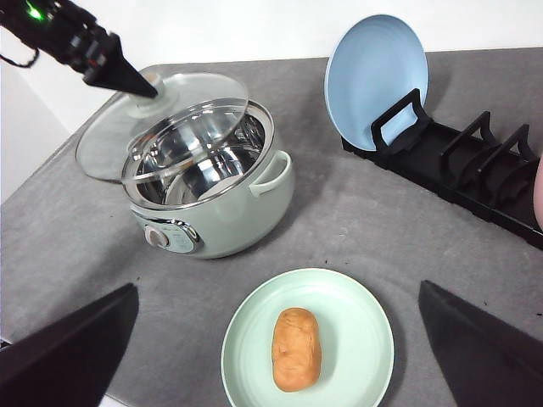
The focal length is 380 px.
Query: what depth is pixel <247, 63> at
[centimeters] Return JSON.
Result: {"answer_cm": 99.2}
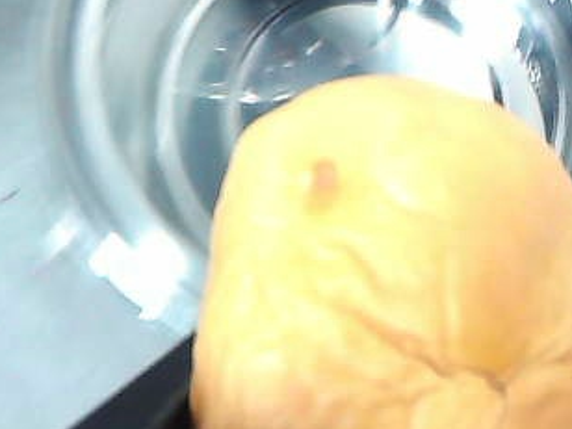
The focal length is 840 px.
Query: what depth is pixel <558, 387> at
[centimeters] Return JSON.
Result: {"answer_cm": 8.7}
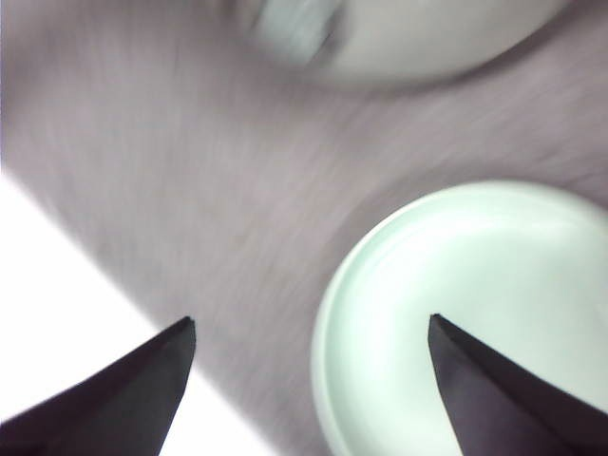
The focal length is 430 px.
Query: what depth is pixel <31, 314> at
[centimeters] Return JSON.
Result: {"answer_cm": 33.6}
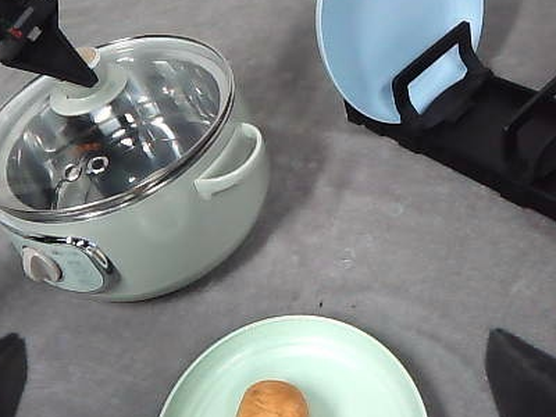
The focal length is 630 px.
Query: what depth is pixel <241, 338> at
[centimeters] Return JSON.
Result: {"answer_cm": 51.0}
